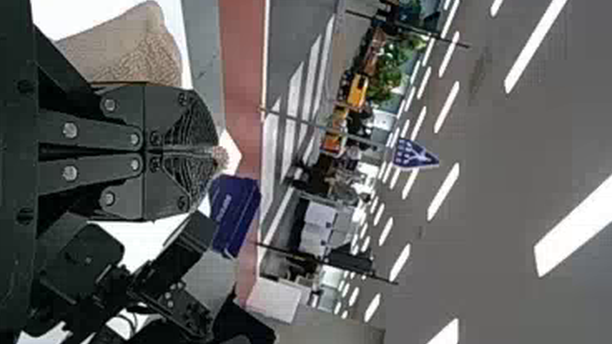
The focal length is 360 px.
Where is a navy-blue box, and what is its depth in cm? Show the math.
Pixel: (235, 220)
Opposite edges: (234, 175), (234, 256)
Span in pixels = 256 − 175 = 81 px
Actual span ≈ 57.6 cm
Distance = focal length × actual span ÷ span in pixels = 360 × 57.6 ÷ 81 = 256.0 cm
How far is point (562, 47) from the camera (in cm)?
332.3
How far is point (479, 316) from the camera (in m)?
3.409
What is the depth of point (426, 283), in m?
5.406
